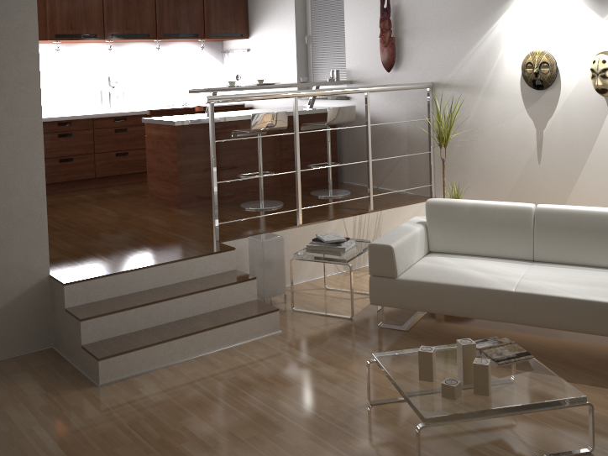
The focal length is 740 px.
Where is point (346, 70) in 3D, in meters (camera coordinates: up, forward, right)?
(1.60, 7.40, 0.44)

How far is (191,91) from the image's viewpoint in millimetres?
6279

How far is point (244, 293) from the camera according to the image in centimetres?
499

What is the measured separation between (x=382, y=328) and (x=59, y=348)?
201 cm

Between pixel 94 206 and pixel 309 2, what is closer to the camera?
pixel 94 206

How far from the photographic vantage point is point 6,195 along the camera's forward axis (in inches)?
174

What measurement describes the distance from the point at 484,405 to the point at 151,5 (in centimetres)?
608

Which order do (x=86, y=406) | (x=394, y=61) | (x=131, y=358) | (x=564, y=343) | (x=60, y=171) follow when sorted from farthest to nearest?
(x=60, y=171)
(x=394, y=61)
(x=564, y=343)
(x=131, y=358)
(x=86, y=406)

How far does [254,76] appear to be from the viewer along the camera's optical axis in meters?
8.74

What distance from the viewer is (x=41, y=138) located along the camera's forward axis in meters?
4.48

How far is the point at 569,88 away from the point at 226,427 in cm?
353

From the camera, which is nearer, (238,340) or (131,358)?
(131,358)

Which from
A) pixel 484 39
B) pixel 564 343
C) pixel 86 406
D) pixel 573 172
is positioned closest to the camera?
pixel 86 406

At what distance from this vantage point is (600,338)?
463 cm

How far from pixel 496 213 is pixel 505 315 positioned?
82cm

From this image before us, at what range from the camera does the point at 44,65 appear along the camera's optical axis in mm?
7889

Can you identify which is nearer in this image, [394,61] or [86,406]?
[86,406]

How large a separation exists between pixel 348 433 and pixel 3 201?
2.41 metres

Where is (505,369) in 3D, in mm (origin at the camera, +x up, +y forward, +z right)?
(-641, 3627, 939)

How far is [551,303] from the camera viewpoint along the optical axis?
4233 mm

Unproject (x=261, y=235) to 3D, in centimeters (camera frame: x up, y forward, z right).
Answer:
(-5, 541, -31)

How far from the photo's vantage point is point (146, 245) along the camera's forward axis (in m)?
5.33

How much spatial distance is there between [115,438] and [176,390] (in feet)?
1.73
